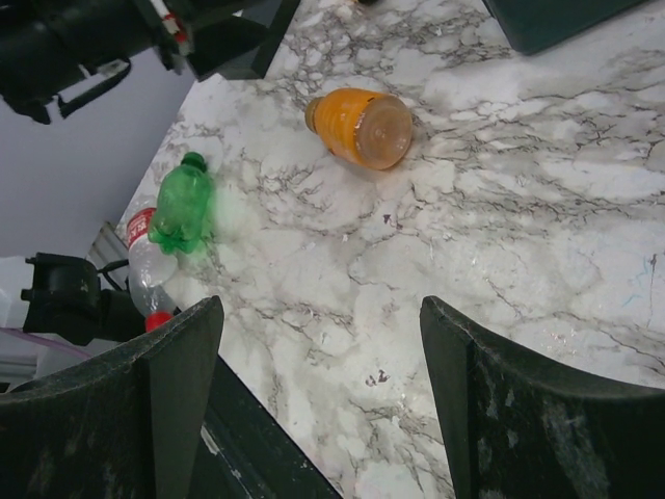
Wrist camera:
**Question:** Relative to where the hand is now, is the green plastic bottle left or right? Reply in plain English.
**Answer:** Left for the green plastic bottle.

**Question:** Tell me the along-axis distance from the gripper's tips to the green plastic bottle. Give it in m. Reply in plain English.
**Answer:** 0.303m in the pointing direction.

